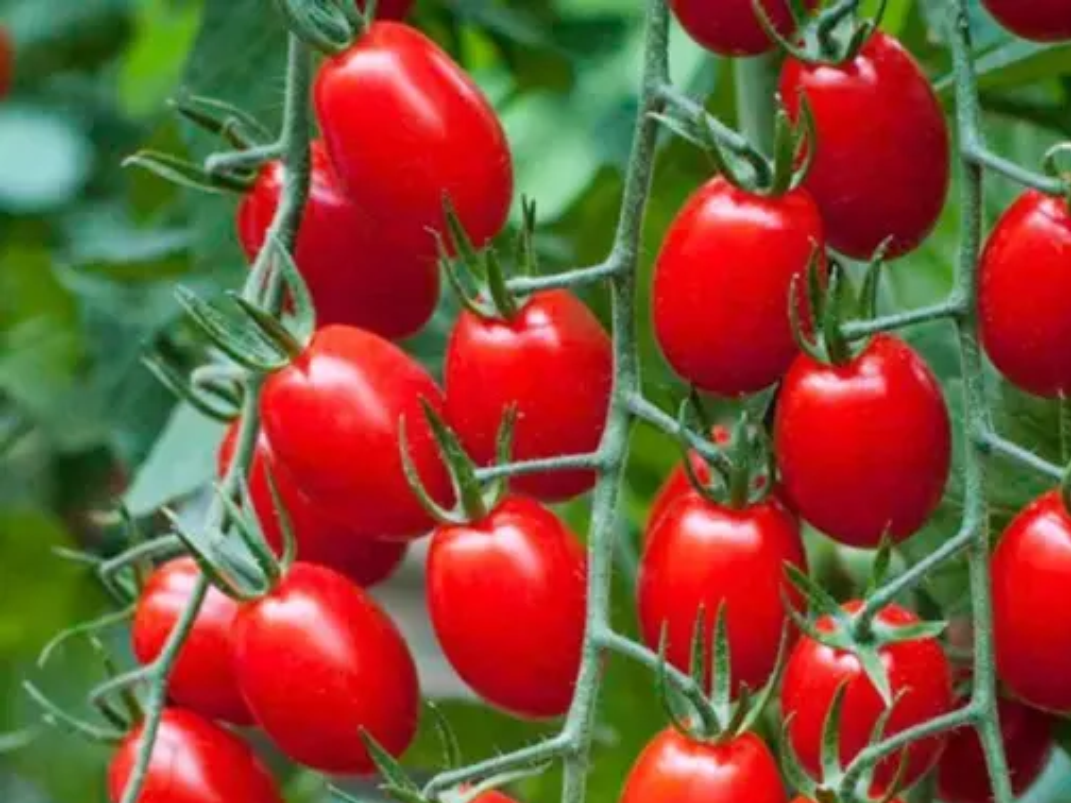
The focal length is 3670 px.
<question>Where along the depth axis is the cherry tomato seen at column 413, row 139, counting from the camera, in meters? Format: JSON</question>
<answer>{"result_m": 0.569}</answer>
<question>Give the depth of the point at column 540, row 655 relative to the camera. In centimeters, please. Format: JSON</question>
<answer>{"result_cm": 56.7}</answer>
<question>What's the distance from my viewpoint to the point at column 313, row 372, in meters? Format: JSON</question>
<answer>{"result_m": 0.571}</answer>
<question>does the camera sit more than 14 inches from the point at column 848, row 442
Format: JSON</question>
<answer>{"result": true}</answer>
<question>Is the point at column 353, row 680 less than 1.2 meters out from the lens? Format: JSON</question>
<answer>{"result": true}</answer>
